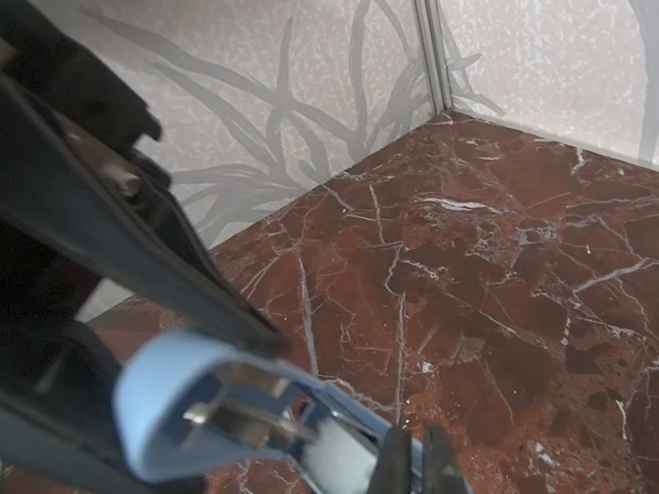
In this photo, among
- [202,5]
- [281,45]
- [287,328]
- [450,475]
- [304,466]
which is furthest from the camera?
[281,45]

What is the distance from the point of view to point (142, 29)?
22.07 inches

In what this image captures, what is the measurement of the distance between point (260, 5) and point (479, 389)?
554mm

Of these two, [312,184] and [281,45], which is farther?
[312,184]

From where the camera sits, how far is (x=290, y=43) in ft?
2.08

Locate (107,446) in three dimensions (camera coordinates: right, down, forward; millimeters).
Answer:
(-39, 34, 90)

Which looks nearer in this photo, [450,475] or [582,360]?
[450,475]

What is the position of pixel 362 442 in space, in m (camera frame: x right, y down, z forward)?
(0.009, 0.043, 0.104)

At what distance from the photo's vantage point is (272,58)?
636 mm

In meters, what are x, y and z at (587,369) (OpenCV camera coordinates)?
(0.207, 0.093, 0.308)

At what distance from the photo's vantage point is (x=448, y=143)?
638 millimetres

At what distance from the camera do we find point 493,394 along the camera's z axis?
1.071 feet

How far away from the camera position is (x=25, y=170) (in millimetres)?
93

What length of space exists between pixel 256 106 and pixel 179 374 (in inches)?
24.23

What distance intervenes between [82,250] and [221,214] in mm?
623

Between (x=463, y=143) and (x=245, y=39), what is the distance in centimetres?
35.4

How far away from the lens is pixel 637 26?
0.40m

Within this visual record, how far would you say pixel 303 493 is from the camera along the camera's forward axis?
1.106 ft

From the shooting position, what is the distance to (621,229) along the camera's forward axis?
1.271ft

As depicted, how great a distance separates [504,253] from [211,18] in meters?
0.48

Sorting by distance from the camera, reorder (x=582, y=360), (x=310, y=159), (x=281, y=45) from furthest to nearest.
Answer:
1. (x=310, y=159)
2. (x=281, y=45)
3. (x=582, y=360)

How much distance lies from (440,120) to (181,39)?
41.2cm
